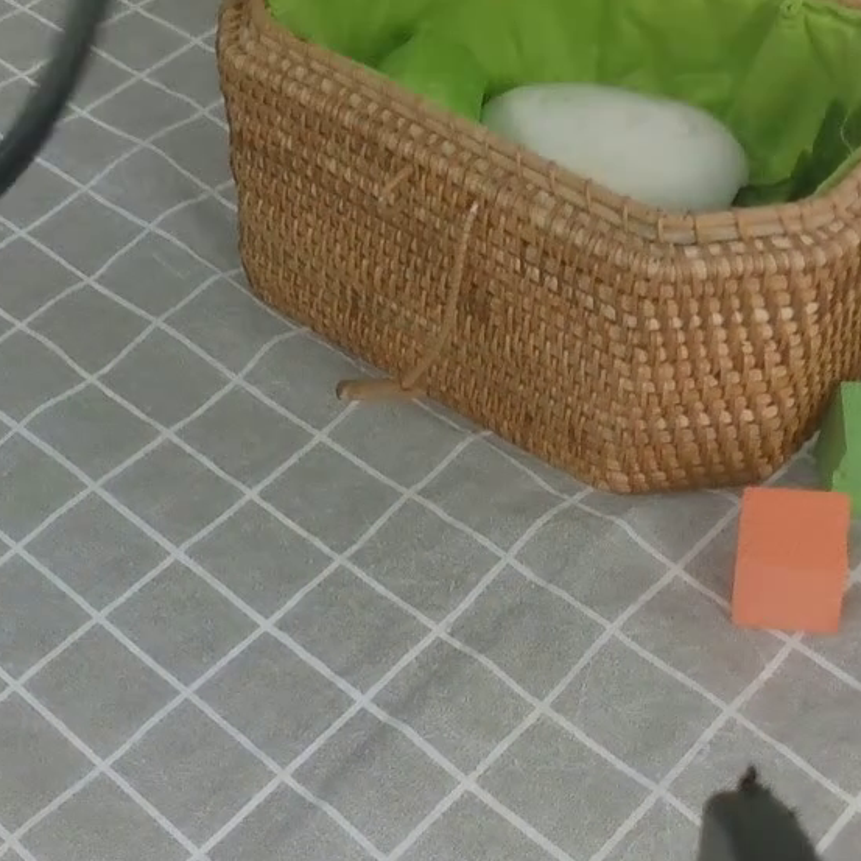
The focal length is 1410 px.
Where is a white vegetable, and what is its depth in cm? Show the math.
Pixel: (615, 139)
Edge pixels: (496, 97), (745, 180)
Size in pixels = sqrt((745 - 496)^2 + (180 - 97)^2) = 262 px
Real size ≈ 10.6 cm
Distance from the camera = focal length * real size / size in pixels = 1410 * 10.6 / 262 = 57.0 cm
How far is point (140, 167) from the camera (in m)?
0.683
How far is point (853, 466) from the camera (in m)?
0.510
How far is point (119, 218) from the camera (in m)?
0.660
